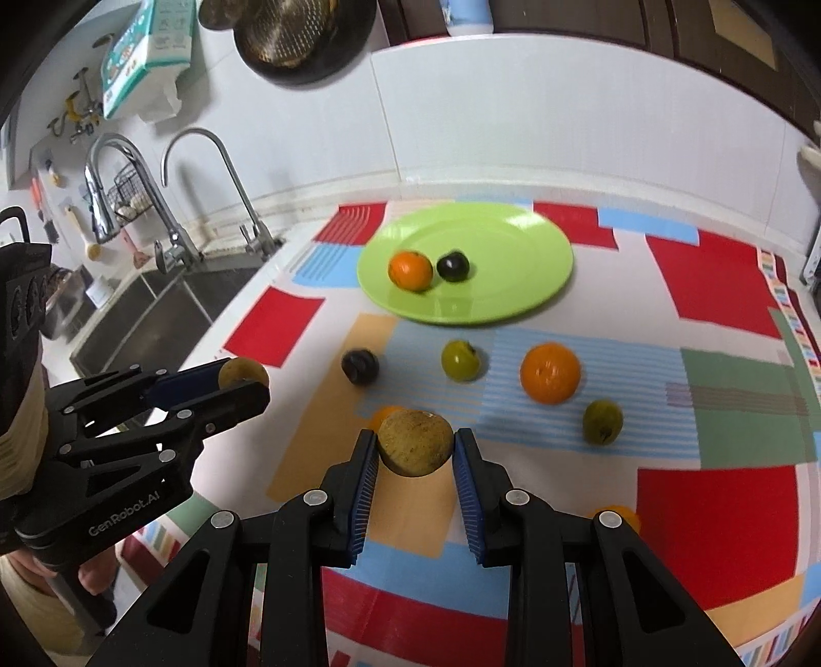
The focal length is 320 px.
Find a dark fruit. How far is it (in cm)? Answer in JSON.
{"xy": [360, 364], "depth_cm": 22.2}
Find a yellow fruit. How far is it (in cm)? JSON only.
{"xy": [414, 438], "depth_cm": 10.8}
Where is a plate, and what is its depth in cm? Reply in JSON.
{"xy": [520, 258], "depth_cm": 29.4}
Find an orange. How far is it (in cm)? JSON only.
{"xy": [551, 369], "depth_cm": 17.8}
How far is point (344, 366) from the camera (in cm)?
22.8
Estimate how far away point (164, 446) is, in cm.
8.2
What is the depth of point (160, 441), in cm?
8.2
